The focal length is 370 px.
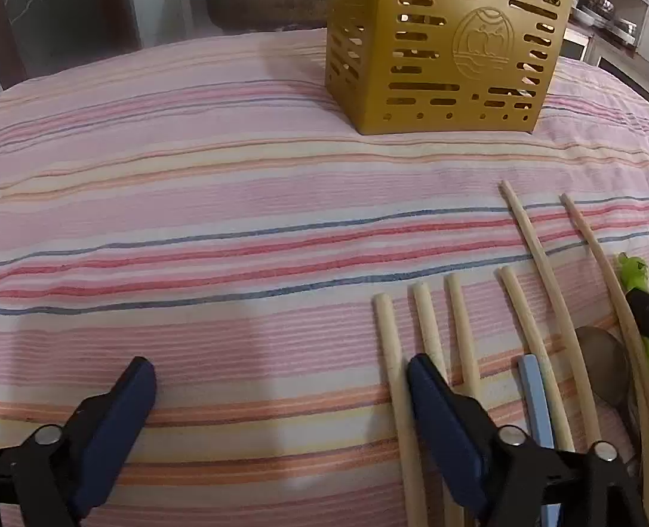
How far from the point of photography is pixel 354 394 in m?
0.12

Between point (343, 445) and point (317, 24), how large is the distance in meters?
1.06

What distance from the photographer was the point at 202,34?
85.2 centimetres

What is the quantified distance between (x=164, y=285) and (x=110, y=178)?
0.08 meters

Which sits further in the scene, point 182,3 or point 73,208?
point 182,3

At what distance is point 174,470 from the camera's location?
9.3cm

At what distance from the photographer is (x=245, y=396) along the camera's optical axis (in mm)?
111

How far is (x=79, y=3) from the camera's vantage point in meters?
0.90

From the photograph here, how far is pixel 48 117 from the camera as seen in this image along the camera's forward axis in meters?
0.21

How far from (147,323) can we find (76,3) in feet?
5.01

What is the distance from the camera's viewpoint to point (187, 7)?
68.4 centimetres

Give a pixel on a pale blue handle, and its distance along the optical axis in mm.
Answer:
(538, 410), 111 mm

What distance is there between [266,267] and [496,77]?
0.19m

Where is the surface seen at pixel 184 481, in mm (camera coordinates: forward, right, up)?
(91, -40, -66)

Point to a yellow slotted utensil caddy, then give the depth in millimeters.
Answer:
[439, 40], 173 millimeters

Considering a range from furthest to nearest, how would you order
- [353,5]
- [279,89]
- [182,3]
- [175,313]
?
[182,3] > [279,89] > [353,5] > [175,313]

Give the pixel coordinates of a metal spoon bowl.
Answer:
(603,362)

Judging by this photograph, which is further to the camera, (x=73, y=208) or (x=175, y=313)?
(x=73, y=208)

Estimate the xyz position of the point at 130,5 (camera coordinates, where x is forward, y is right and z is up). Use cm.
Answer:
(99.2, -69.1, 98.3)

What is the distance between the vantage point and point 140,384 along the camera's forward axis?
94 mm
